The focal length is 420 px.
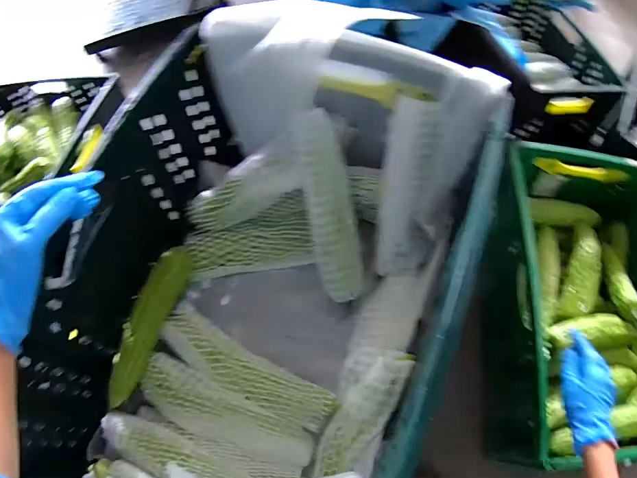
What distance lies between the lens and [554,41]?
3.469 feet

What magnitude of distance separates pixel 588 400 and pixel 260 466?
1.426ft

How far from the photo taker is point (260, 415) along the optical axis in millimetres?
517

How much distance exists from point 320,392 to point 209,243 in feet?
0.875

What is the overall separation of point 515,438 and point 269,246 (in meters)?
0.554

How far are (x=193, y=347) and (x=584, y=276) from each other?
72.1 cm

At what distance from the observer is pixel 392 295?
0.582 metres

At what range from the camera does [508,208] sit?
0.805 meters

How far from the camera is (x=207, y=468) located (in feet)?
1.495

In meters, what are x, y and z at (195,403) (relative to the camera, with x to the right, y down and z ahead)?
(-0.167, 0.211, 0.513)

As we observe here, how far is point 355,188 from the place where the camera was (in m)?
0.577

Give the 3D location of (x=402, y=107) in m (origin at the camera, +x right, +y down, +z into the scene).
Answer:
(0.094, -0.155, 0.470)

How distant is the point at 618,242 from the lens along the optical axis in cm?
80.6

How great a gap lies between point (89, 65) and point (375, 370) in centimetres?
164.7

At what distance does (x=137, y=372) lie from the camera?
0.521 metres

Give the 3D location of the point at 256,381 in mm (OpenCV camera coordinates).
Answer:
(-84, 187, 537)

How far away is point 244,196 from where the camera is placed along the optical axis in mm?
592
